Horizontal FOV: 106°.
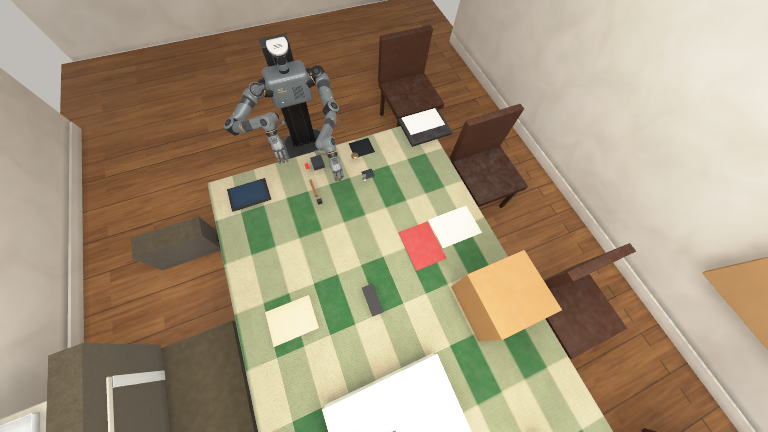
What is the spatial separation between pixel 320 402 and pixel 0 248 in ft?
7.85

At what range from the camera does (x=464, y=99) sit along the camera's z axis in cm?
352.5

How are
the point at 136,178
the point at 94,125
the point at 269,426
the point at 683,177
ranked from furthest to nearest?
1. the point at 94,125
2. the point at 136,178
3. the point at 683,177
4. the point at 269,426

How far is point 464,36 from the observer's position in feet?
12.13

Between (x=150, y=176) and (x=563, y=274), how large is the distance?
3.64 metres

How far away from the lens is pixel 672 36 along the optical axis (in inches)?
73.10

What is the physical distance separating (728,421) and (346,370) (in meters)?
3.04

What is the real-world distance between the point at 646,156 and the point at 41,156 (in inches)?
195.17

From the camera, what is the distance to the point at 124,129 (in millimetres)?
3085

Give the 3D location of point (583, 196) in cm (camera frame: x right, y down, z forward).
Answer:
(195.4, -19.1, 286.0)

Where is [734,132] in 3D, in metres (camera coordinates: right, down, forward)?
(2.091, -0.498, 1.742)

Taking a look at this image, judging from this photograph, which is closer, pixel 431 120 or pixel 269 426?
pixel 269 426

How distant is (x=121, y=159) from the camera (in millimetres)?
2934

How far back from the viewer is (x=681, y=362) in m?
2.42

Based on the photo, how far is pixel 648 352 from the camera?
2436mm

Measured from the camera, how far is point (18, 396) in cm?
176.2

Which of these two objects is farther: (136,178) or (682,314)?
(136,178)

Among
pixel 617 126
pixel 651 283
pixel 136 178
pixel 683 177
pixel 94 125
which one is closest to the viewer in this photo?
pixel 683 177

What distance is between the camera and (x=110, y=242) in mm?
2581

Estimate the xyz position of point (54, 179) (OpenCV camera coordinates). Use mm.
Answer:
(-2890, -320, 2561)

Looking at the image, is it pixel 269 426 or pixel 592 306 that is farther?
pixel 592 306

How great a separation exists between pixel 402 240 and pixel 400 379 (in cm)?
80.1

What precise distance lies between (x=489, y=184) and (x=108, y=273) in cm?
332.9
